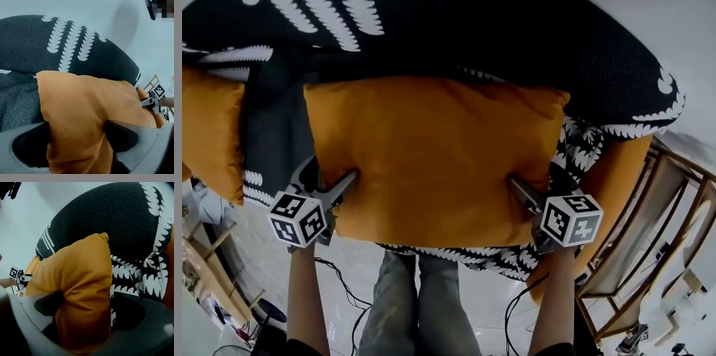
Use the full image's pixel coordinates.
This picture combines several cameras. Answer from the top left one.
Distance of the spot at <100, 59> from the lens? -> Looks like 11.8 in.
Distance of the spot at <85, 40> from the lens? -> Looks like 9.3 in.
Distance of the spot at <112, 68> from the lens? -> Looks like 13.6 in.
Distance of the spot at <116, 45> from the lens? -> Looks like 12.7 in.
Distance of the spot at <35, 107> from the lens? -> Looks like 4.7 in.
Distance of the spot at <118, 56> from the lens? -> Looks like 13.0 in.
